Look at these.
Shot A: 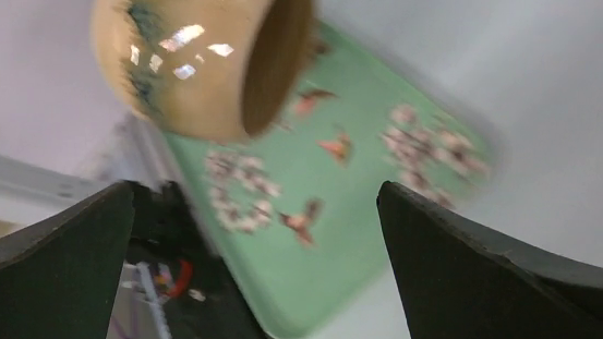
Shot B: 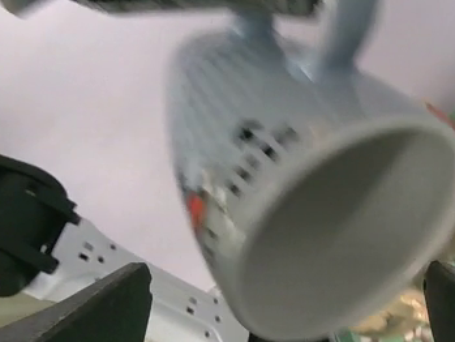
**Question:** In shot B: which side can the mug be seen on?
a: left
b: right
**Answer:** b

